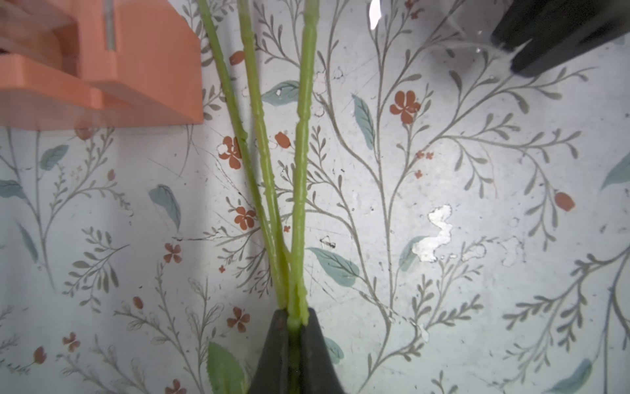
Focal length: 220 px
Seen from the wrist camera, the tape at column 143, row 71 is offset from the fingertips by 6.1 centimeters left.
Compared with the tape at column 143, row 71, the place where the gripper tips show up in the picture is lower.
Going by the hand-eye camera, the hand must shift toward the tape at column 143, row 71 up.
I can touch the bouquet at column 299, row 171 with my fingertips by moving 0.0 centimeters left, 4.5 centimeters up and 5.0 centimeters forward.
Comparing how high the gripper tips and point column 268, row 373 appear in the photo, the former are higher.
